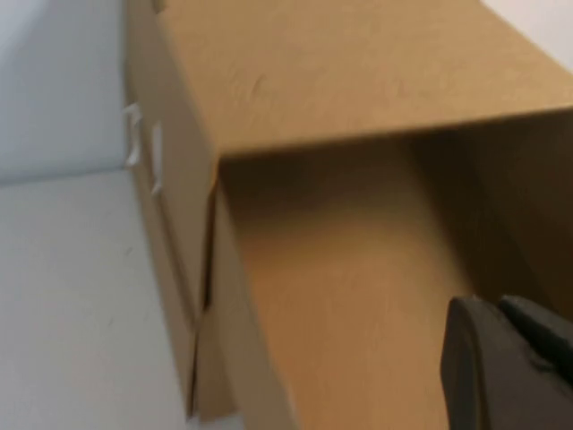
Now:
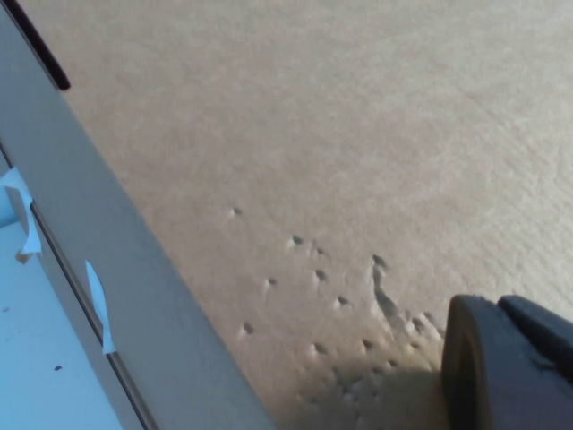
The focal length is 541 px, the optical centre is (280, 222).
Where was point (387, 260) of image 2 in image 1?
[269, 76]
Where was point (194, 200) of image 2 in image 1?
[202, 48]
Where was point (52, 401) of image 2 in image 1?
[127, 266]
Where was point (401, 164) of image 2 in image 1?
[294, 56]
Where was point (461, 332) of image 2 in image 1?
on the gripper
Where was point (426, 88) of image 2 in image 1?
[324, 39]
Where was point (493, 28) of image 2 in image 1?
[377, 27]
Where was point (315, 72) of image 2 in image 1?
[274, 26]
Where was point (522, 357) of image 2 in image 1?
on the gripper
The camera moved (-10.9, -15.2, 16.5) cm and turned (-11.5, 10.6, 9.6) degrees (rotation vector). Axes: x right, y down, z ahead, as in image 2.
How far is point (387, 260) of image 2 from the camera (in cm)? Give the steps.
In image 1: (269, 76)
Lens distortion: small
Without the rotation = (269, 76) rotated by (11.5, -10.6, -9.6) degrees = (125, -41)
Disparity in y = -41 - 260 = -301 px
Pixels from centre = -41 - 222 = -263 px
Depth = (focal length · move down - pixels from centre · move ahead) / disparity = (541 · (-15.2) - (-263) · 16.5) / (-301) = (-8223.2 - (-4339.5)) / (-301) = -3883.7 / (-301) = 12.9 cm
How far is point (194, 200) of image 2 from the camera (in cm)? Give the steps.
In image 1: (202, 48)
Lens distortion: small
Without the rotation = (202, 48) rotated by (11.5, -10.6, -9.6) degrees = (41, -68)
Disparity in y = -68 - 200 = -268 px
Pixels from centre = -68 - 222 = -290 px
Depth = (focal length · move down - pixels from centre · move ahead) / disparity = (541 · (-15.2) - (-290) · 16.5) / (-268) = (-8223.2 - (-4785)) / (-268) = -3438.2 / (-268) = 12.8 cm
